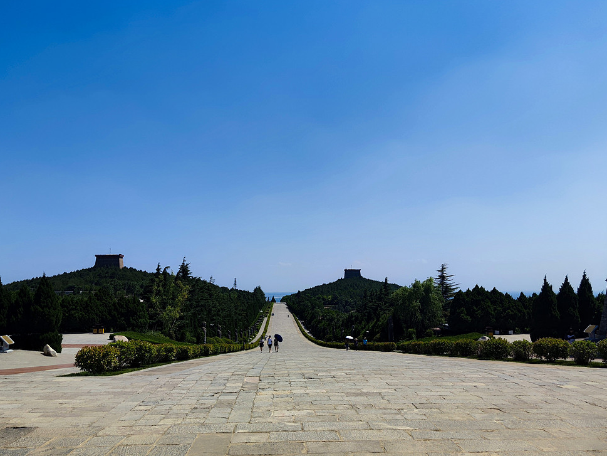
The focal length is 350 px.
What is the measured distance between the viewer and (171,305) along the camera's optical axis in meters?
43.2

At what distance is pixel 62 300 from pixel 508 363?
42.2 metres

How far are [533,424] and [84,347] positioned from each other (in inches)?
494

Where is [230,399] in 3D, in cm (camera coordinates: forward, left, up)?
(714, 152, -355)

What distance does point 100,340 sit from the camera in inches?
1178

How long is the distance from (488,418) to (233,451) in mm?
4299

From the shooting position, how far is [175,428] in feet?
17.9

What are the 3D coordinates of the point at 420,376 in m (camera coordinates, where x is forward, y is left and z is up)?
(10.38, -3.42, -4.39)

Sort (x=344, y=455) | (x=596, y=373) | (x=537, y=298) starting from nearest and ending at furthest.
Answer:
(x=344, y=455) → (x=596, y=373) → (x=537, y=298)

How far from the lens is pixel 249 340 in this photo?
183ft

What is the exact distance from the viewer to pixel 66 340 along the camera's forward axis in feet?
99.5

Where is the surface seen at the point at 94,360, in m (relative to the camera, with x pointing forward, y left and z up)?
(11.08, 6.72, -4.29)

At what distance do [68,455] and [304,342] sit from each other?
160 ft

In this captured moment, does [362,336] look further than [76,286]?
No

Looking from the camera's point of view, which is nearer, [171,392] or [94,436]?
[94,436]

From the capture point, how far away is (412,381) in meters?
9.46

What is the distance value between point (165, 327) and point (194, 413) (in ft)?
121

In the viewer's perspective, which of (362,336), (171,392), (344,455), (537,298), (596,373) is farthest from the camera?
(362,336)

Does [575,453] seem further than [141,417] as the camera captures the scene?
No

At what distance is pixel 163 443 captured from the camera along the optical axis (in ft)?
16.0

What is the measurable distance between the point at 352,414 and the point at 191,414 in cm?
287

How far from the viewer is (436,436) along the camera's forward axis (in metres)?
5.17

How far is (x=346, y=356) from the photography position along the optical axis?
66.7 ft
